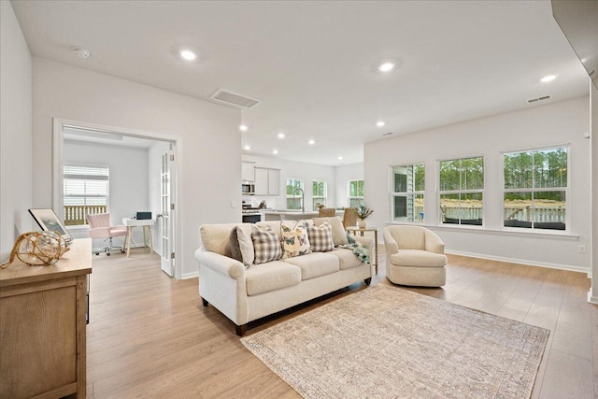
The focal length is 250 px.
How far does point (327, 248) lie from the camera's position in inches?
130

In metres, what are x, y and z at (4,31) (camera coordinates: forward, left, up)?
(1.85, 2.15, 1.23)

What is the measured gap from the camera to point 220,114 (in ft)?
13.7

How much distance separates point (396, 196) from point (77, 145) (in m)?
7.77

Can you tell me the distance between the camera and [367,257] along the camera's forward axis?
3.40 metres

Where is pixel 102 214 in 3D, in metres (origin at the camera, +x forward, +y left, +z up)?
(5.68, 4.41, -0.33)

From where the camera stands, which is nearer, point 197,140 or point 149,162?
point 197,140

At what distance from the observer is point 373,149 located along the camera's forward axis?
22.4 feet

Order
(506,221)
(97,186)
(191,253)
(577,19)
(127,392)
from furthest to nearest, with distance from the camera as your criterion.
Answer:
(97,186) → (506,221) → (191,253) → (127,392) → (577,19)

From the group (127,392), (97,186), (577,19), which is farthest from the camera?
(97,186)

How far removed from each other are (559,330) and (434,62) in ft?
9.62

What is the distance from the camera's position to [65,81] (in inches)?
116

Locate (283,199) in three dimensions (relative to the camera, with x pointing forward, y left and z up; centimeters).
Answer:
(913, 55, 0)

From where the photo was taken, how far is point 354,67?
3.04 metres

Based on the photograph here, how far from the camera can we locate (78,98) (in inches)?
118

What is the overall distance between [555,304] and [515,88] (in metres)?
2.90

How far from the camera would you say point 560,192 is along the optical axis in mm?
4289

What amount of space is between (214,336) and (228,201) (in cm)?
242

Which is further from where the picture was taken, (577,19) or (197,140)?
(197,140)

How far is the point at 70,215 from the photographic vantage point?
5.93 m

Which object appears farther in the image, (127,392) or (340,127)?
(340,127)

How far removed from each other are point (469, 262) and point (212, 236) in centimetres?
459

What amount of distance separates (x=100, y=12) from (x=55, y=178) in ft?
6.12
